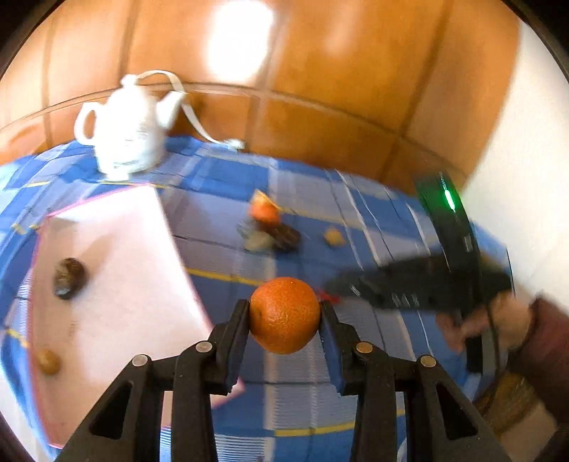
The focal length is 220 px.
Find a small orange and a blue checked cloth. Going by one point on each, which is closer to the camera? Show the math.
Small orange: pixel (285, 308), depth: about 9.9 cm
Blue checked cloth: pixel (289, 414), depth: about 14.6 cm
Depths: 9.9 < 14.6
Answer: small orange
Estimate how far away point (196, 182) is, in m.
0.35
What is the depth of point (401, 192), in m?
0.60
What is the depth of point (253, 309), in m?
0.11
